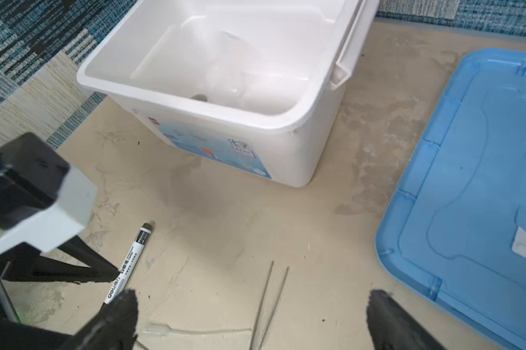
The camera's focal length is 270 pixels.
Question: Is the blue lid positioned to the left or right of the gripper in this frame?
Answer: For the blue lid, it's right.

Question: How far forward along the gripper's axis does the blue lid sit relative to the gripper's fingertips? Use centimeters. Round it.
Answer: 15 centimetres or so.

